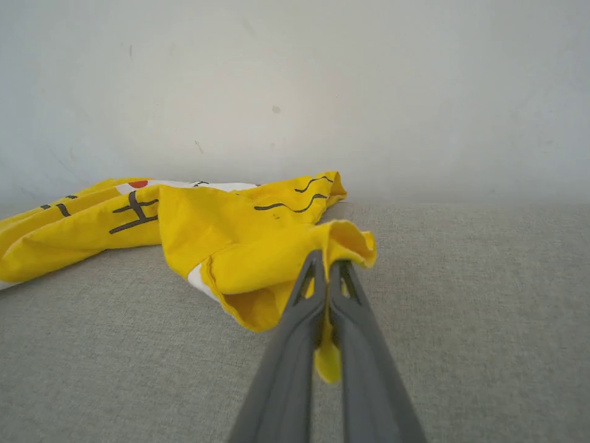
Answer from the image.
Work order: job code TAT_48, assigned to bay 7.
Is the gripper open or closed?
The gripper is closed on part of the cloth.
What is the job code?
The job code is TAT_48.
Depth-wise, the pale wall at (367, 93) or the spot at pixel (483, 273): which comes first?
spot at pixel (483, 273)
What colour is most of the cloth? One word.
Yellow
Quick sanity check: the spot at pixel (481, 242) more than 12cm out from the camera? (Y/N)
Y
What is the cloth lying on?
It is lying on a flat grey surface in front of a pale wall.
